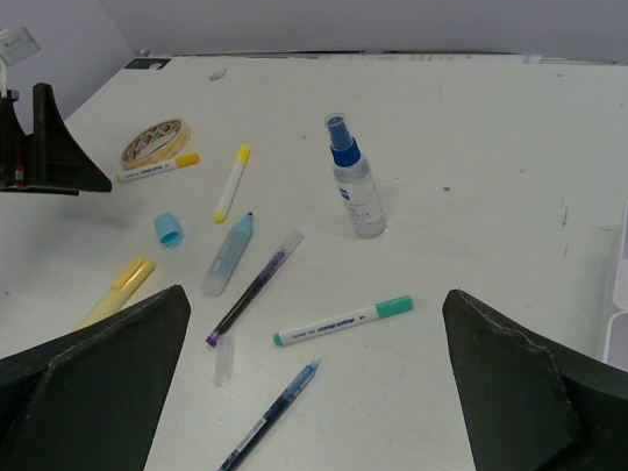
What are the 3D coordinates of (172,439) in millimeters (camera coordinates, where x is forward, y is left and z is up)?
(371, 115, -167)

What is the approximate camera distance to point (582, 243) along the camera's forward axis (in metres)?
0.365

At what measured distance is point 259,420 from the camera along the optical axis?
34.9 cm

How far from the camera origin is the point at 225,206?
53.0 centimetres

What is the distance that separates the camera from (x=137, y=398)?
114 millimetres

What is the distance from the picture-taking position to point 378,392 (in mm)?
341

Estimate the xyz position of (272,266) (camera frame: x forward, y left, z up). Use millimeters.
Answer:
(448, 40, -31)

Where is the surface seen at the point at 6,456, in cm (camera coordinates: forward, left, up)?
(7.0, 4.7, -3.4)

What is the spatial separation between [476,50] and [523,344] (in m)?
0.604

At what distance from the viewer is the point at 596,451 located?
63 mm

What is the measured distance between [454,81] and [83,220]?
50.9 cm

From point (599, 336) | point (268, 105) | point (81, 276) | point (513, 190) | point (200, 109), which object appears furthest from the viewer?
point (200, 109)

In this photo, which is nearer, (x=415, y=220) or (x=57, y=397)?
(x=57, y=397)

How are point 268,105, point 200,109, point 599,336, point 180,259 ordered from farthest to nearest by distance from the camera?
point 200,109 > point 268,105 > point 180,259 > point 599,336

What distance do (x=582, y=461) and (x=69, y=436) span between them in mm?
89

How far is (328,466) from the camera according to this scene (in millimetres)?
318

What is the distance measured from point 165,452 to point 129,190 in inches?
14.63

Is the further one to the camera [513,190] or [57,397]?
[513,190]

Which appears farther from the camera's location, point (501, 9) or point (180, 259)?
point (501, 9)

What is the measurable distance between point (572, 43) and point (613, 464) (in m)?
0.605

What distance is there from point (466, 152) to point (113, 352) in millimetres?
438

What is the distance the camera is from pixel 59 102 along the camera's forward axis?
857 millimetres

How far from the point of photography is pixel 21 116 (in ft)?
2.646
